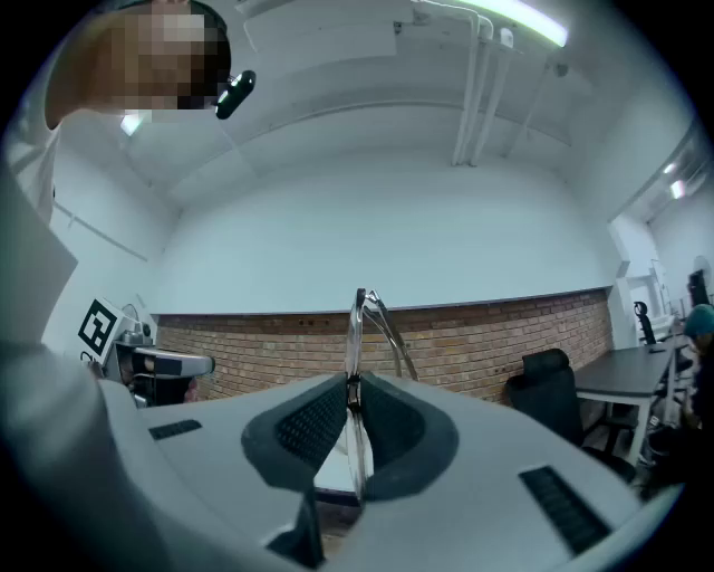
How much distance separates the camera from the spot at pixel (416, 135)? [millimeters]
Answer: Roughly 1348 mm.
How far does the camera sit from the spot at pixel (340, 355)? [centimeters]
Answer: Roughly 104.5 cm.
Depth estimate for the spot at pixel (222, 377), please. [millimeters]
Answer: Roughly 1093 mm.
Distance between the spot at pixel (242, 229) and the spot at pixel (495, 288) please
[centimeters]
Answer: Roughly 210.5 cm.
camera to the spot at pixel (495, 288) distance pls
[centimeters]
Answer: Roughly 89.2 cm.
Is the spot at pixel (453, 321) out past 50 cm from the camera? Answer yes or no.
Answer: Yes.
